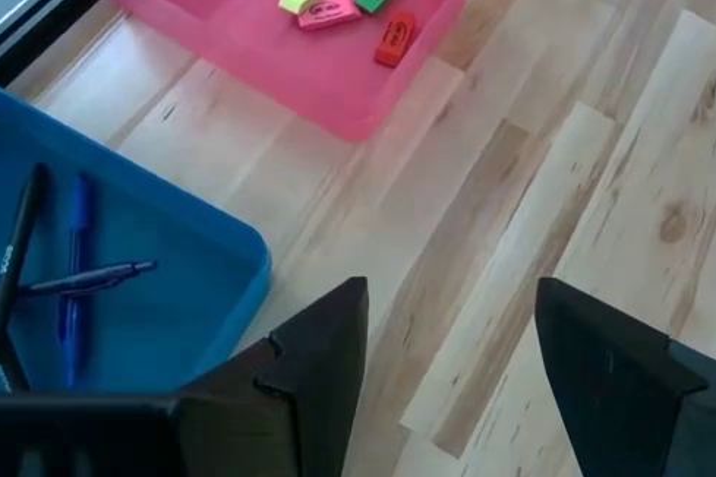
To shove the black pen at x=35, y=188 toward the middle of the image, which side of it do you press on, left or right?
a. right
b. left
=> b
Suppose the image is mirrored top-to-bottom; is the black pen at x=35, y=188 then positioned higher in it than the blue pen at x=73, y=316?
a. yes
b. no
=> b
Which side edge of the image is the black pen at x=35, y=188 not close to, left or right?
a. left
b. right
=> b
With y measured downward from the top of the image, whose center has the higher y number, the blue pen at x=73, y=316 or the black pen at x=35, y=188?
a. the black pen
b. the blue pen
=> b
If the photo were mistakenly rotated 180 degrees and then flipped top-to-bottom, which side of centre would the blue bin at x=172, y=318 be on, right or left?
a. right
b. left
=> a
